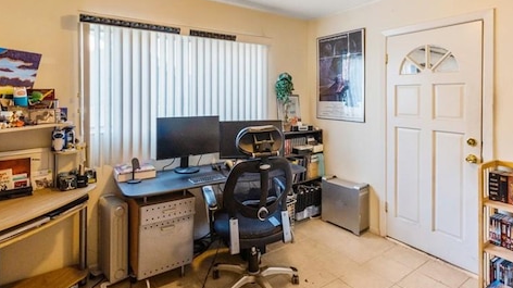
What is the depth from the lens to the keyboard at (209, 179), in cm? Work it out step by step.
Edge pixels: (188, 180), (226, 176)
Real size parallel to the image plane ≈ 31.8 cm
Size in the image = √((226 - 188)² + (180 - 176)²) = 38 px
Focal length ≈ 290 px
Depth = focal length × real size / size in the image = 290 × 31.8 / 38 = 242.7 cm
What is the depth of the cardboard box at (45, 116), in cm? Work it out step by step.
Edge pixels: (28, 116), (59, 115)
Real size parallel to the image plane ≈ 21.6 cm
Size in the image = √((59 - 28)² + (116 - 115)²) = 31 px
Depth = focal length × real size / size in the image = 290 × 21.6 / 31 = 202.1 cm
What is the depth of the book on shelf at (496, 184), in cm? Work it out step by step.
Edge pixels: (497, 170), (496, 201)
Real size parallel to the image plane ≈ 21.5 cm
Size in the image = √((497 - 496)² + (201 - 170)²) = 31 px
Depth = focal length × real size / size in the image = 290 × 21.5 / 31 = 201.1 cm
